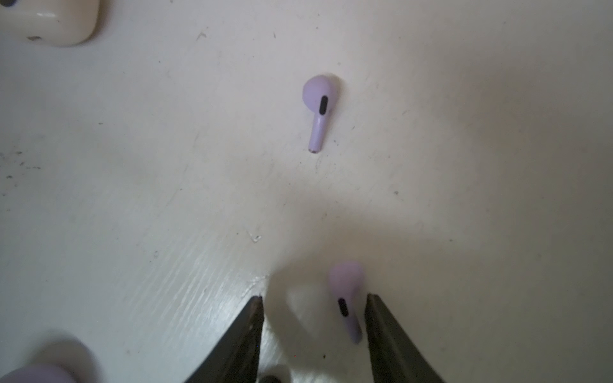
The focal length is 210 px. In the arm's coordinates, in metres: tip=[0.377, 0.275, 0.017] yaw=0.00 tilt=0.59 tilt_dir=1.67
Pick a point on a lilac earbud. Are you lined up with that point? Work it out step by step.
Lilac earbud: pixel (346, 301)
Where the gripper would land: (312, 302)
Gap right in the picture ≈ 0.016 m
Gap up in the picture ≈ 0.001 m
Picture right, in the arm's axes = (cos(yaw), sin(yaw)) = (cos(0.00), sin(0.00)) = (1.000, 0.000)
Picture up, in the arm's axes = (-sin(yaw), cos(yaw)) = (0.000, 1.000)
Move = gap right × picture right + gap up × picture up = 0.016 × (1.000, 0.000) + 0.001 × (0.000, 1.000) = (0.016, 0.001) m
Goal = tip + move = (0.377, 0.275) + (0.016, 0.001) = (0.393, 0.276) m
Distance to move = √(0.016² + 0.001²) = 0.016 m
Lined up (within 0.02 m)? 0.016 < 0.02, so yes
